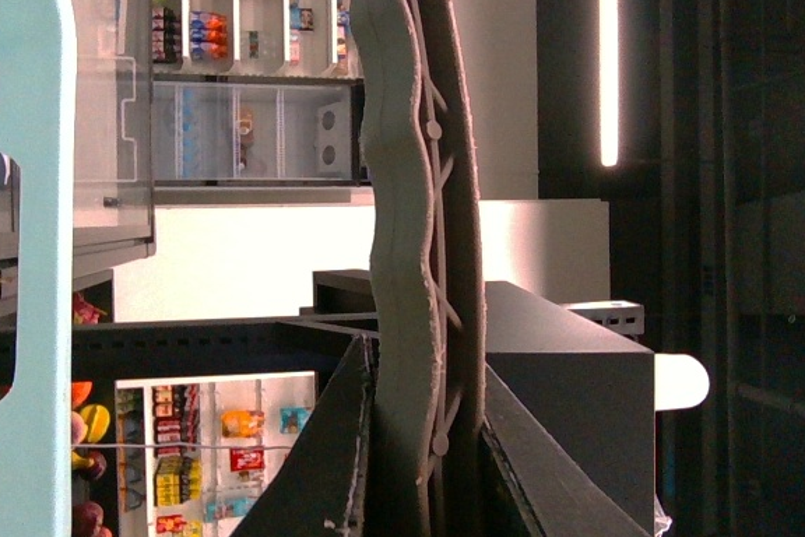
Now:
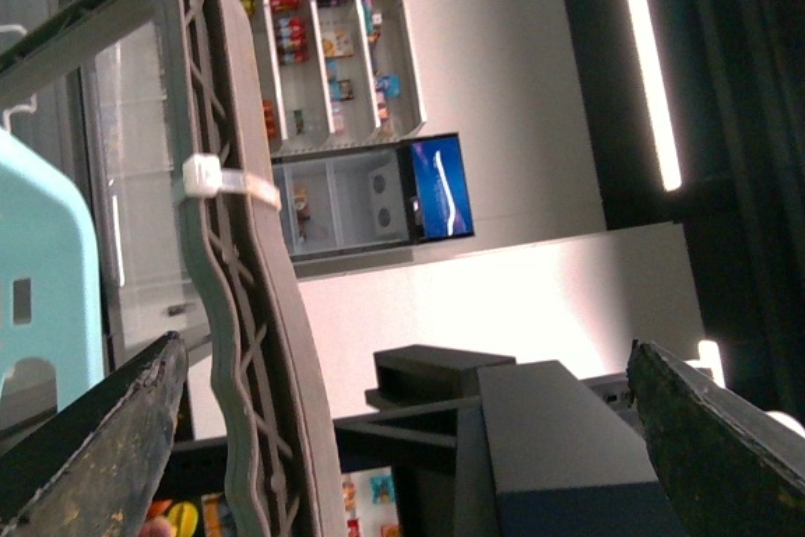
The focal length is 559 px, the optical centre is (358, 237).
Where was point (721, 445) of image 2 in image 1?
on the gripper
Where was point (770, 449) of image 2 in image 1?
on the gripper
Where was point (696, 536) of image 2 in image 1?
on the gripper
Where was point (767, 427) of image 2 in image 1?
on the gripper
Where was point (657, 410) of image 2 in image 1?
on the gripper
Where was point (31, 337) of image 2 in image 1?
out of view
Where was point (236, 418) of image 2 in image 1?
moved
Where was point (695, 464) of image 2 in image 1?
on the gripper
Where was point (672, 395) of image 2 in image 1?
on the gripper
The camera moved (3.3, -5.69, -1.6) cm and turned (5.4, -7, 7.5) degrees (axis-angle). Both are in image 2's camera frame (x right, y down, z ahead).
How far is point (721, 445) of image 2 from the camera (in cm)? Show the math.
In image 1: it moves with the camera, so can't triangulate
Depth ≈ 7.8 cm
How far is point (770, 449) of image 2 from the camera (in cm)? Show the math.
In image 1: it moves with the camera, so can't triangulate
Depth ≈ 7.1 cm
